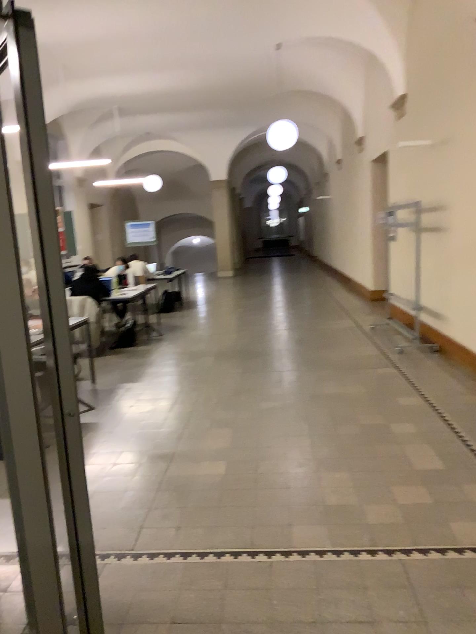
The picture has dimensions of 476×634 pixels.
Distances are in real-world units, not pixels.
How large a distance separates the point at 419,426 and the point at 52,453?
10.7ft

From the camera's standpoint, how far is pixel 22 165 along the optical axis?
135 cm

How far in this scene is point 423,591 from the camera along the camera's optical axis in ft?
7.19

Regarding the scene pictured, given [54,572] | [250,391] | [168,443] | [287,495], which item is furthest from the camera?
[250,391]

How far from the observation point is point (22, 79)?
1350 millimetres

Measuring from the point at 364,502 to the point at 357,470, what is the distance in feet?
1.29

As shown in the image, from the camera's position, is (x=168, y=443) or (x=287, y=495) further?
(x=168, y=443)

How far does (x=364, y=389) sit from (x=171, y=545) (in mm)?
2726

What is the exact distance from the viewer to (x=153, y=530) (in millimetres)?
2758

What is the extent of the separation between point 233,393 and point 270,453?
4.36 feet

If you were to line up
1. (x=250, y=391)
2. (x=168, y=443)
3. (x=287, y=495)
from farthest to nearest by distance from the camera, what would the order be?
(x=250, y=391) → (x=168, y=443) → (x=287, y=495)

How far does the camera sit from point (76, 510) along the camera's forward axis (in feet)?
4.90

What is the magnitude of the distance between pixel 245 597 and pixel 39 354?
5.11 feet

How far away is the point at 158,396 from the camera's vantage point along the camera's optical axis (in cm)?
498

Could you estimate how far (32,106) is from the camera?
1.37 m

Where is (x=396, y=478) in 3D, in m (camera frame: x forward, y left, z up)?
(3.20, -0.97, -1.03)

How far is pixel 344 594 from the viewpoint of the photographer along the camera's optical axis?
2207 millimetres

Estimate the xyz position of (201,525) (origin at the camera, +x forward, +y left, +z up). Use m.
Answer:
(2.79, 0.19, -1.14)

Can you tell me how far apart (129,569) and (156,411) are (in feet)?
7.22

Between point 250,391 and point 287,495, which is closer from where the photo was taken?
point 287,495

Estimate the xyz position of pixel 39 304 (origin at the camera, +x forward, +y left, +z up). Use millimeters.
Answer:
(1305, 490, 13)

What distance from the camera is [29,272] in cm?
132
